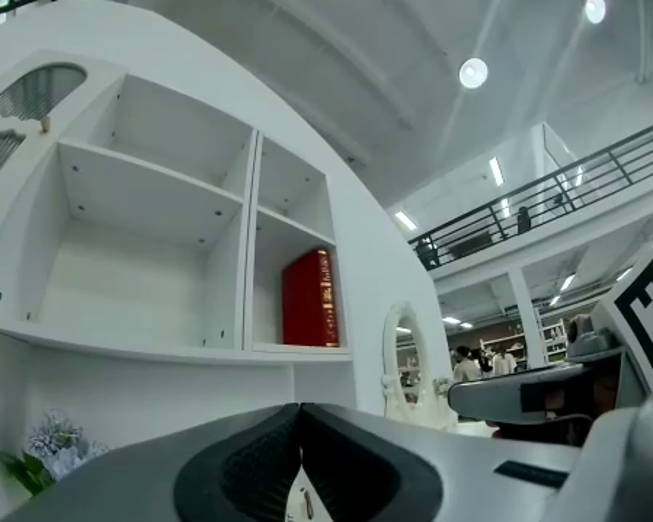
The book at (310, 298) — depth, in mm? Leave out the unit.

569

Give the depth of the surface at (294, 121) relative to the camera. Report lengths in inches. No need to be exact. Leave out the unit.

56

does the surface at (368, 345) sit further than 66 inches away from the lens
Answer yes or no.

No.

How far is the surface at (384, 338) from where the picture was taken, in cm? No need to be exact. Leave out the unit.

107

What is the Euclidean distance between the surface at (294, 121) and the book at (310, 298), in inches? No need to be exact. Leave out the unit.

54

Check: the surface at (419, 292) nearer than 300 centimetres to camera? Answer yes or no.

Yes.

